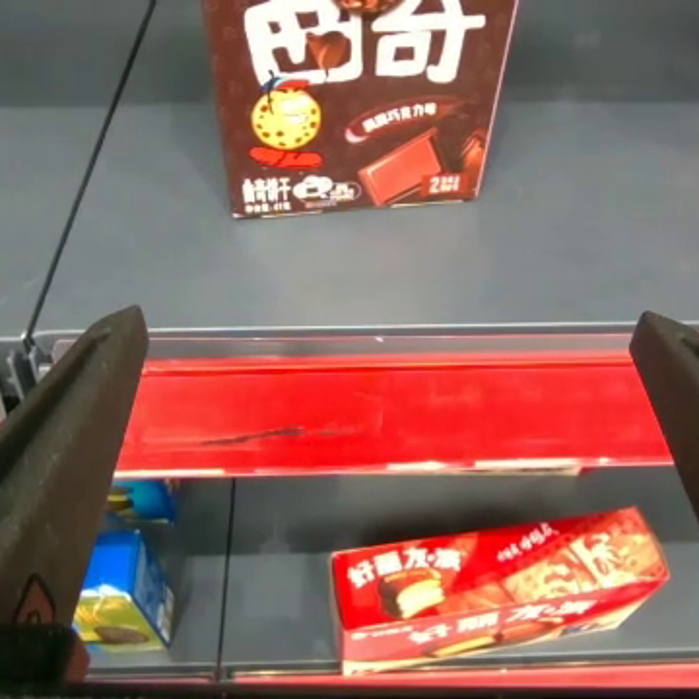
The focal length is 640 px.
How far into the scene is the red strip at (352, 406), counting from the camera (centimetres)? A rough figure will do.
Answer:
21 centimetres
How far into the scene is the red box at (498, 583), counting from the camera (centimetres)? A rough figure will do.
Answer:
46 centimetres
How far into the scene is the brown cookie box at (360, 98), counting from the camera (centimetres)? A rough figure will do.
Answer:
21 centimetres
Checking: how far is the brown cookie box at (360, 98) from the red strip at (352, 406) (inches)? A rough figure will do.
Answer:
4 inches
